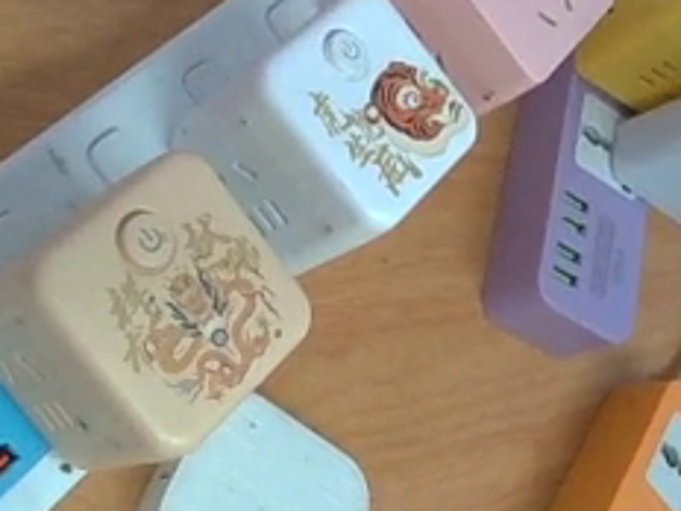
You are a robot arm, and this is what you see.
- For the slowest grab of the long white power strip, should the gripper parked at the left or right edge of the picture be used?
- Right
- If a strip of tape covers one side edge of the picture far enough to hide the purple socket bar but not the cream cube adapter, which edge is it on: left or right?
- Right
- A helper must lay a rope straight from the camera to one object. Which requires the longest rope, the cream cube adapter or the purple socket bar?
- The purple socket bar
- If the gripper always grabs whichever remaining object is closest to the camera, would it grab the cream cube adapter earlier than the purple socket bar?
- Yes
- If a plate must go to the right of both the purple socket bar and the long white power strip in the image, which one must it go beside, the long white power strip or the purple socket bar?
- The purple socket bar
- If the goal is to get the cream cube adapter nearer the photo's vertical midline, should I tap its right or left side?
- Left
